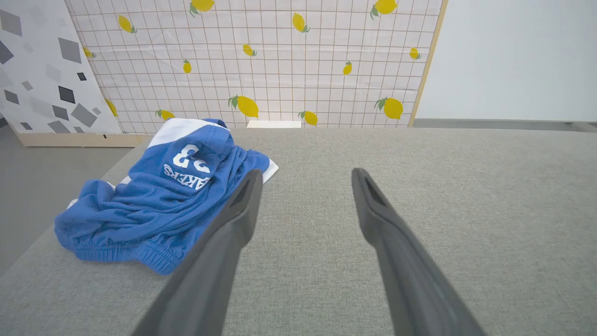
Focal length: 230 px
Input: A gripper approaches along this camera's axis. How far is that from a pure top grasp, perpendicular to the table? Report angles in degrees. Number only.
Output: 52
